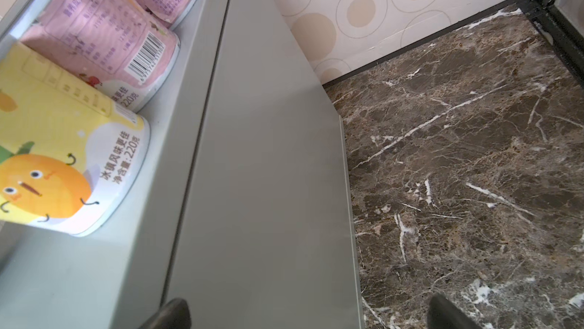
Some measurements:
The displacement from the fingertips to the yellow pineapple can seen at [53, 147] in the end-effector frame is 11 centimeters to the left, 5 centimeters up and 4 centimeters forward.
With respect to the gripper tips, the lateral displacement of the marble seen at [506, 195] is 28 centimeters to the right.
The z-distance from the camera to the marble seen at [506, 195] is 34 centimeters.
In gripper coordinates, the offset from the fingertips to the pink can seen at [94, 32] is 12 centimeters to the left, 9 centimeters up and 9 centimeters forward.
